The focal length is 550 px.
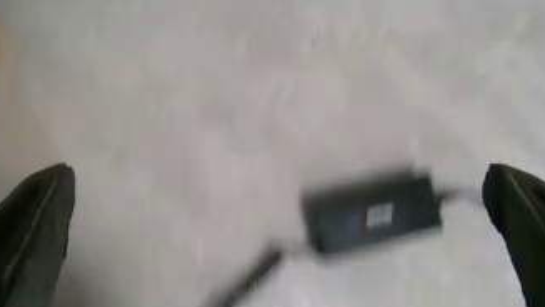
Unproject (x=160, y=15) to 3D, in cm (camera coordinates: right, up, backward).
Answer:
(-17.0, 20.8, -83.3)

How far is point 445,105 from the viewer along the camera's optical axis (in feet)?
2.871

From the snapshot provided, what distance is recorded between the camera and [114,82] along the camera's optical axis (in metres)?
0.794

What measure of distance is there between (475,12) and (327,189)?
15.52 inches

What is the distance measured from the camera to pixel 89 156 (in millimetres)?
769

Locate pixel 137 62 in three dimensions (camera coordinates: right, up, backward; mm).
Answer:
(-200, 134, -808)

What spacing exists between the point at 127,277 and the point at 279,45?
1.368 ft

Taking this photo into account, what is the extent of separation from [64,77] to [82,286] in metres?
0.299

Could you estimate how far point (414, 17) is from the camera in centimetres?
91.3

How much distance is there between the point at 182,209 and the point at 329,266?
230mm

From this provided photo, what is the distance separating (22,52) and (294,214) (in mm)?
455

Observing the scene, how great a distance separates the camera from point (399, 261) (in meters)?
0.814

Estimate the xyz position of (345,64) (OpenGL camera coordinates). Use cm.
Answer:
(11.3, 13.9, -87.1)

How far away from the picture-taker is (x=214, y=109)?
32.18 inches

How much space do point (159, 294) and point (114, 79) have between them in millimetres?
319

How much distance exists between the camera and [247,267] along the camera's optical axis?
0.782 metres

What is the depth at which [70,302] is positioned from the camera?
0.732 m

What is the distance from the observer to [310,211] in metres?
0.803
